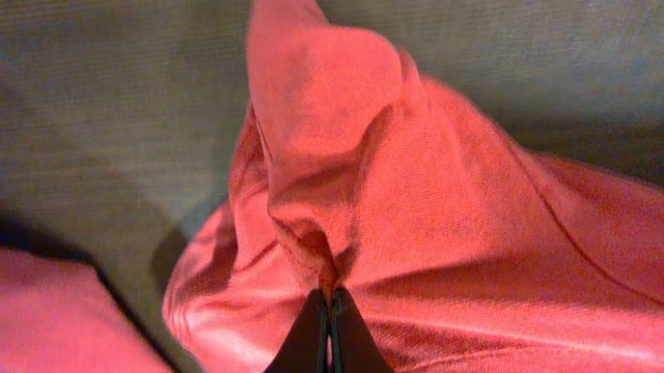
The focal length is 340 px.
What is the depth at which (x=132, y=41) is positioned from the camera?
0.169 meters

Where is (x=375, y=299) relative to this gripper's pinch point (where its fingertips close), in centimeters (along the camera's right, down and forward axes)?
(2.0, 1.8, 5.9)

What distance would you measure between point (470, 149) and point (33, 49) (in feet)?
0.752

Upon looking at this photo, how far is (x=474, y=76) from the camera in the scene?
0.157 metres

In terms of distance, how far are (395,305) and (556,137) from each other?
0.364 ft

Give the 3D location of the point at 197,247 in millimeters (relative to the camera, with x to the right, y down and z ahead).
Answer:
(-72, 32, 179)

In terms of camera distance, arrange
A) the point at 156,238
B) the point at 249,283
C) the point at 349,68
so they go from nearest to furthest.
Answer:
the point at 349,68 → the point at 249,283 → the point at 156,238

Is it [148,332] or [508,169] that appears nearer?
[508,169]

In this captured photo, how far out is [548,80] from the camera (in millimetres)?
154

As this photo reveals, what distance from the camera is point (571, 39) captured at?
14.9 centimetres

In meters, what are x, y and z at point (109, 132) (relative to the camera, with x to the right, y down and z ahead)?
(-0.122, -0.030, 0.183)

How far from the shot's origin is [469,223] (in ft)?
0.516

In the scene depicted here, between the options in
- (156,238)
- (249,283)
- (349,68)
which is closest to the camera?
(349,68)

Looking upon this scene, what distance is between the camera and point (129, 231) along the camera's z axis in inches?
7.79

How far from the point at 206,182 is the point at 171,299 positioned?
0.212 feet

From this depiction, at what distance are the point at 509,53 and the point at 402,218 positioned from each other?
0.296 feet

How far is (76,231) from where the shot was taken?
20.1 centimetres

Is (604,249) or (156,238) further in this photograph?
(156,238)

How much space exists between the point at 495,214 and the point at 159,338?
21.5cm

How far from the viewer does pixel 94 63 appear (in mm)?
174

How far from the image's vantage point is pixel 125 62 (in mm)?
172

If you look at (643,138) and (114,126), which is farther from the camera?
(114,126)

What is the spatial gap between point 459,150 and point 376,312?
84 millimetres

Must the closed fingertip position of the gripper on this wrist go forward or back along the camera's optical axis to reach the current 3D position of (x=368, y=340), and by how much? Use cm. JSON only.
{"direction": "back", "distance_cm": 3.1}

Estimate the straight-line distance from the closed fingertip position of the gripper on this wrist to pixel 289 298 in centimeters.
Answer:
9.5

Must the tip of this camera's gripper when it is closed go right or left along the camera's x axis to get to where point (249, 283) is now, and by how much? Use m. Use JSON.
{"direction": "left", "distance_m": 0.042}

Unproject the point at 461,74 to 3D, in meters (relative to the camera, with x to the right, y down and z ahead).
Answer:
(0.060, -0.053, 0.157)
